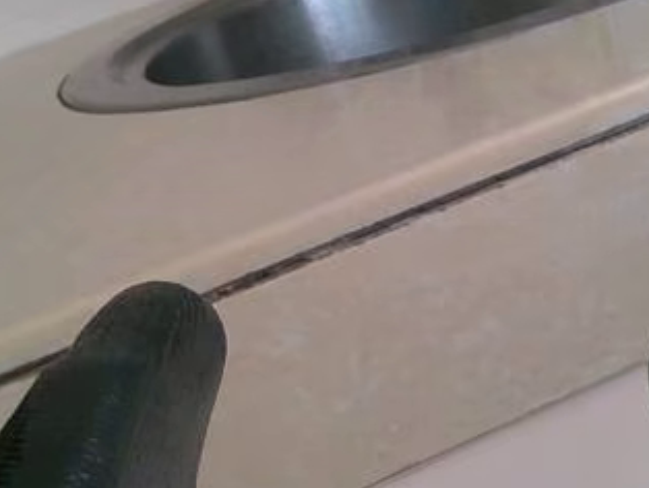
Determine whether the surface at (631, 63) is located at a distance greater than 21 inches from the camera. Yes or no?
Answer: No
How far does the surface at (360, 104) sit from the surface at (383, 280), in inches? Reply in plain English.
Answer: They're about 3.4 inches apart.
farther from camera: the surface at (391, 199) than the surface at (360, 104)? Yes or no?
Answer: No
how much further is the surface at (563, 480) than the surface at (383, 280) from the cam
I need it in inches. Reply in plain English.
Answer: 2.2 inches more distance.
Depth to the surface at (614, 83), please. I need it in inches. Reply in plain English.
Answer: Roughly 8.3 inches.
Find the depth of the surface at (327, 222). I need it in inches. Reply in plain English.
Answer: It's 7.8 inches away.
